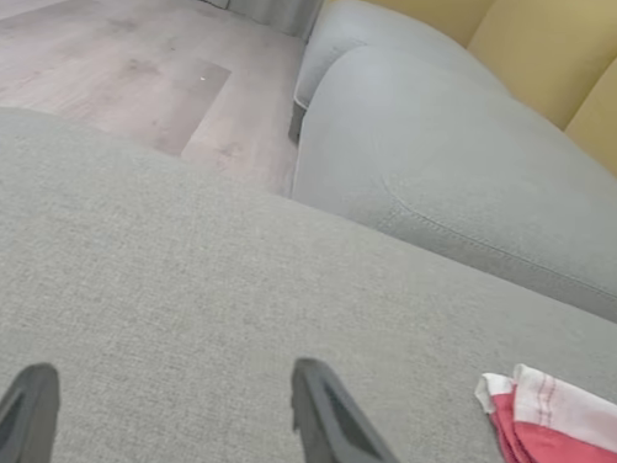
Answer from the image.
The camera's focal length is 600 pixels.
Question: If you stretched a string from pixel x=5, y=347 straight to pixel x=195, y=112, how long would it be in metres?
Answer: about 1.66 meters

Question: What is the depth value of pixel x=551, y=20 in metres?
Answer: about 2.11 meters

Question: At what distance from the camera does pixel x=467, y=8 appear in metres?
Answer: about 2.85 meters

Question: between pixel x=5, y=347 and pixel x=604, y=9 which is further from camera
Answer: pixel x=604, y=9

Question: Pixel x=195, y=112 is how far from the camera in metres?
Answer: about 1.81 meters

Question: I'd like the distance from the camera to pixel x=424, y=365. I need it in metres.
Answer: about 0.32 meters

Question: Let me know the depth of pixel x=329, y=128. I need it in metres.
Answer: about 1.15 meters

